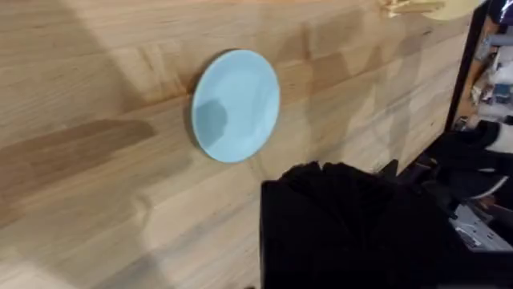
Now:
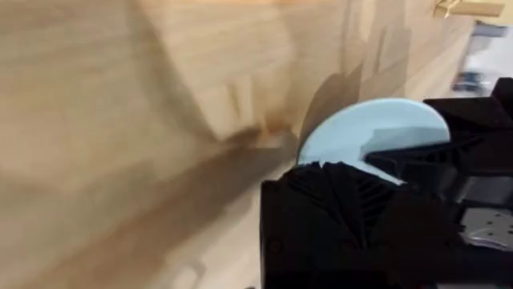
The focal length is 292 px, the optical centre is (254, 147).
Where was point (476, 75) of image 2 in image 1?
[511, 87]
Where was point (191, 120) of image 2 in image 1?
[112, 68]
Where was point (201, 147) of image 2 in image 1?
[123, 89]
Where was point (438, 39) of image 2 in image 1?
[402, 39]
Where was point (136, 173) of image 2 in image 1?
[74, 96]
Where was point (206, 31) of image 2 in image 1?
[113, 13]
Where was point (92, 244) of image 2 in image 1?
[48, 136]
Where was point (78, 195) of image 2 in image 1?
[37, 101]
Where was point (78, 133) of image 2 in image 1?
[34, 63]
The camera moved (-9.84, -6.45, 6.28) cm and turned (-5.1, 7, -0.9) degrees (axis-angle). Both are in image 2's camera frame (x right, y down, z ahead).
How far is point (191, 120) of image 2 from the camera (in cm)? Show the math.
In image 1: (112, 68)
Lens distortion: small
With the camera's turn undone = (112, 68) rotated by (5.1, -7, 0.9) degrees = (61, 30)
Disparity in x = 61 - 191 = -130 px
Pixels from centre = 61 - 254 = -193 px
Depth = (focal length × move right - pixels from centre × move ahead) / disparity = (292 × (-9.84) - (-193) × 6.28) / (-130) = (-2873.28 - (-1212.04)) / (-130) = -1661.24 / (-130) = 12.8 cm
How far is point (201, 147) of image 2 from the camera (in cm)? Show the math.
In image 1: (123, 89)
Lens distortion: small
With the camera's turn undone = (123, 89) rotated by (5.1, -7, 0.9) degrees = (75, 54)
Disparity in x = 75 - 201 = -126 px
Pixels from centre = 75 - 254 = -179 px
Depth = (focal length × move right - pixels from centre × move ahead) / disparity = (292 × (-9.84) - (-179) × 6.28) / (-126) = (-2873.28 - (-1124.12)) / (-126) = -1749.16 / (-126) = 13.9 cm
